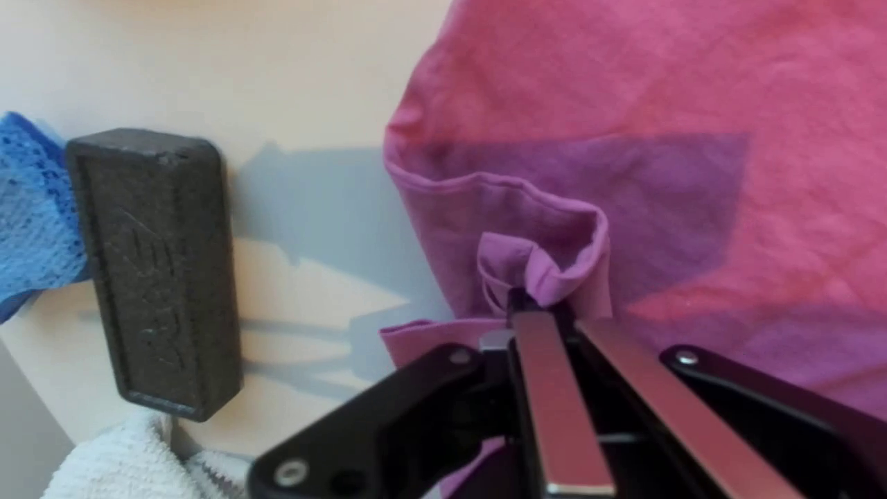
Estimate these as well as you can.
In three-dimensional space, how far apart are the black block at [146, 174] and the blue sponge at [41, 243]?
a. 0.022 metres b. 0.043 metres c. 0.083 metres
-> c. 0.083 metres
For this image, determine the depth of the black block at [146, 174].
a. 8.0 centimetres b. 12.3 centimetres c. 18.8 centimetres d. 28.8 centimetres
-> c. 18.8 centimetres
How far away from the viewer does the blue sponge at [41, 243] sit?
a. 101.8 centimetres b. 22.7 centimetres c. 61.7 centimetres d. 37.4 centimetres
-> b. 22.7 centimetres
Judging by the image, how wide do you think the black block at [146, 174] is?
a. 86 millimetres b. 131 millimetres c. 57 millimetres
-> c. 57 millimetres
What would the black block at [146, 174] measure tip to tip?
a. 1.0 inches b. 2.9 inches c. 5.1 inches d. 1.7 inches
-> c. 5.1 inches
